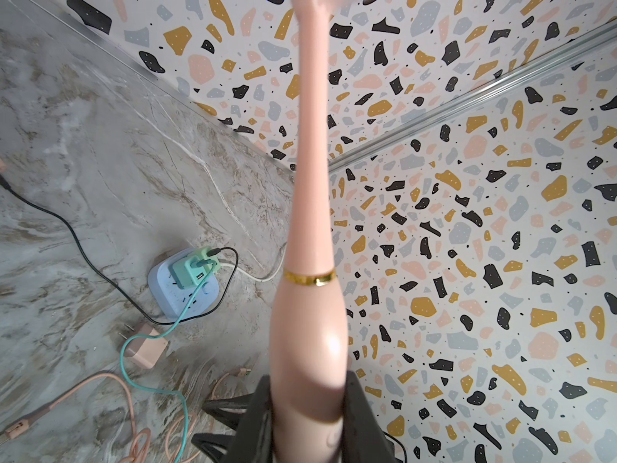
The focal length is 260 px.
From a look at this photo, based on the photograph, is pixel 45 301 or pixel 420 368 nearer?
pixel 45 301

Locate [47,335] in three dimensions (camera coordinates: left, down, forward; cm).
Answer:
(29.0, 10.8, 27.6)

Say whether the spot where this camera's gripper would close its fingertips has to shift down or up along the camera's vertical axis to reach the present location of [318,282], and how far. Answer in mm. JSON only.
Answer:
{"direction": "up", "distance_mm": 41}

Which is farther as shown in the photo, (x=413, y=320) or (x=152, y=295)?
(x=413, y=320)

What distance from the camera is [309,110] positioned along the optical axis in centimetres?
6.6

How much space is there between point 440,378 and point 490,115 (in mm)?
691

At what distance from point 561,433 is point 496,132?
2.276ft

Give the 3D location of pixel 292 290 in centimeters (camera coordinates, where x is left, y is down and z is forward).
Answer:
(0.4, 1.5, 6.7)

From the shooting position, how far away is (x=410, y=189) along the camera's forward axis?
819 mm

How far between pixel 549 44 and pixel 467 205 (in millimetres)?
382

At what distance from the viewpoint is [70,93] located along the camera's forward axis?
0.365 meters

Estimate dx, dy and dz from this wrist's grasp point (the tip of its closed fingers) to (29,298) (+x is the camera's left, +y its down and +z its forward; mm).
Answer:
(303, 15, 179)

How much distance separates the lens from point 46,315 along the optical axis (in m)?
0.280

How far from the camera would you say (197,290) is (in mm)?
414

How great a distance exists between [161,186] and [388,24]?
1.719ft

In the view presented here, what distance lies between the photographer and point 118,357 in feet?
1.077

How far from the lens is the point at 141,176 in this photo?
1.388ft

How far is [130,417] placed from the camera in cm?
32.1

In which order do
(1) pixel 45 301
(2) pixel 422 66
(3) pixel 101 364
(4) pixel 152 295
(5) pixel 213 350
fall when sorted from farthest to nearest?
(2) pixel 422 66 > (5) pixel 213 350 > (4) pixel 152 295 > (3) pixel 101 364 > (1) pixel 45 301

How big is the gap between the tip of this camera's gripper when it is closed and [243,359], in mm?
467

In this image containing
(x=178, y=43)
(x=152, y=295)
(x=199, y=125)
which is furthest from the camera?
(x=199, y=125)

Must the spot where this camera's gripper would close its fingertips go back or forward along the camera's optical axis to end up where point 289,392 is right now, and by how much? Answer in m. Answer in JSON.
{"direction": "back", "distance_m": 0.026}

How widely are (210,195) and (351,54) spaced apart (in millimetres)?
415

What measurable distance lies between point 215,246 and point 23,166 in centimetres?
28.4

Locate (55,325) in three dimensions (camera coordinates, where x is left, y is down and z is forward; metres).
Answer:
(0.289, 0.100, 0.285)

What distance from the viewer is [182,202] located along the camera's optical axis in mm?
479

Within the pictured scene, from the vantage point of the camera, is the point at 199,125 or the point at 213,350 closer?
the point at 213,350
